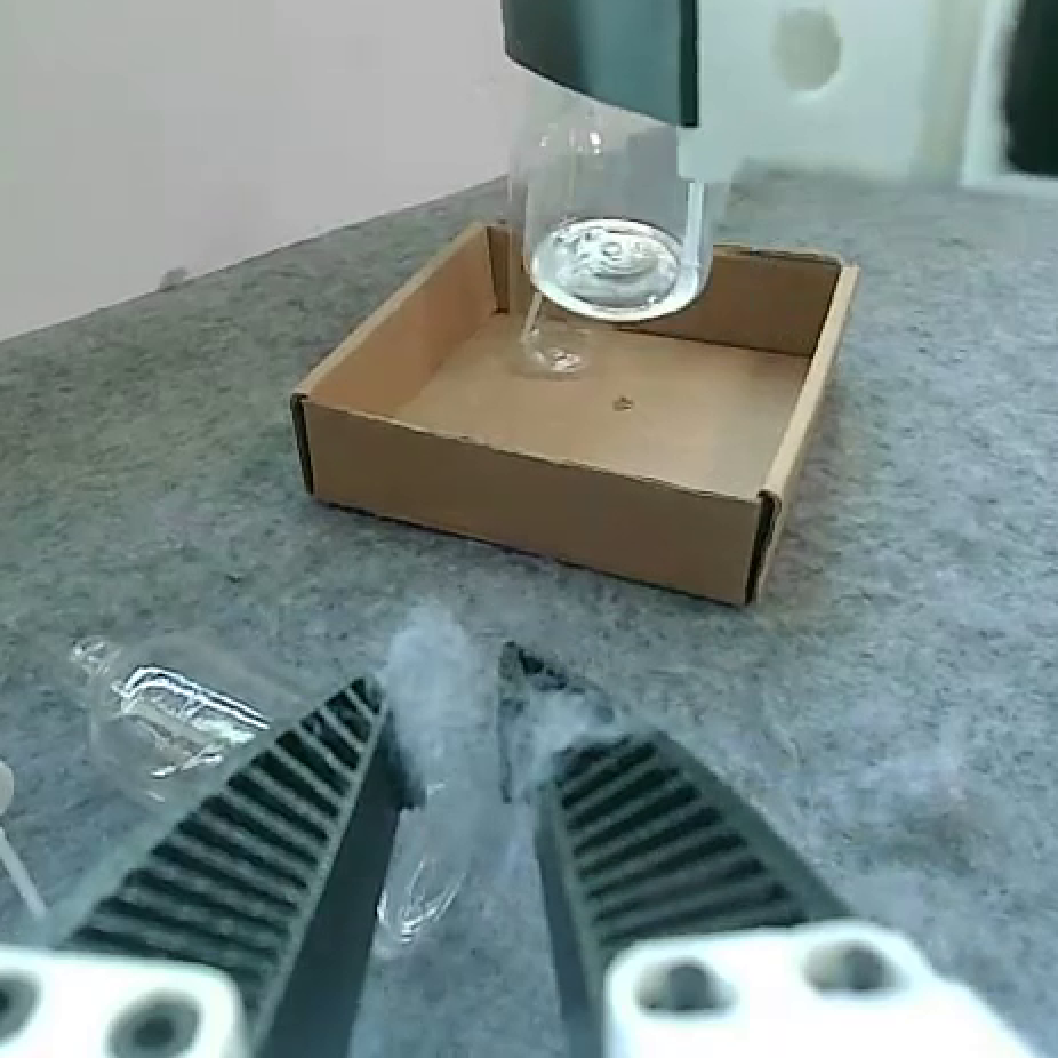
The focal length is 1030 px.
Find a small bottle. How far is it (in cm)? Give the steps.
Pixel: (170, 700)
Endpoints: (92, 751), (225, 650)
Apparent span = √((225 - 92)² + (751 - 650)²) = 167 px
True span ≈ 4.4 cm
Distance = focal length · true span / apparent span = 1030 · 4.4 / 167 = 27.1 cm
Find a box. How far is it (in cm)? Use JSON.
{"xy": [581, 494], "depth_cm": 29.8}
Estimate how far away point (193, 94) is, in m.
0.46
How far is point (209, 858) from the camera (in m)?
0.10
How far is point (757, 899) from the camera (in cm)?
9.2
